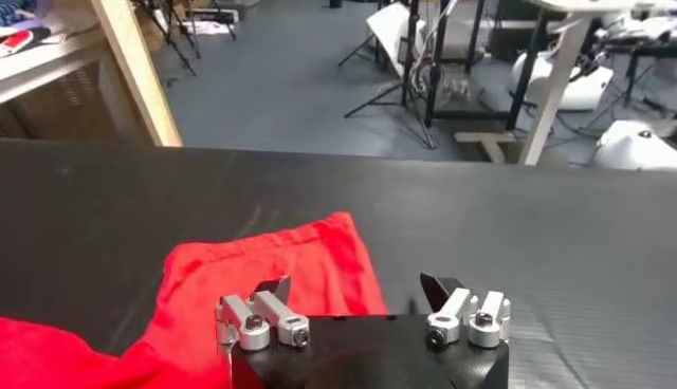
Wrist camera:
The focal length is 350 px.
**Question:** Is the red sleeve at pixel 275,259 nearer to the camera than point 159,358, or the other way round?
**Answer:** point 159,358

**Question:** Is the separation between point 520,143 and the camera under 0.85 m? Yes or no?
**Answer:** no

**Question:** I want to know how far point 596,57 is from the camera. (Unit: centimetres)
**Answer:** around 143.1 cm

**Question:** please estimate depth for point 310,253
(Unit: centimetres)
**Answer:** around 25.7 cm

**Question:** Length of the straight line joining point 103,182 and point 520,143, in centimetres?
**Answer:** around 194.3 cm

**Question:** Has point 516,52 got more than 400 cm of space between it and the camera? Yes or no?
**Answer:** no

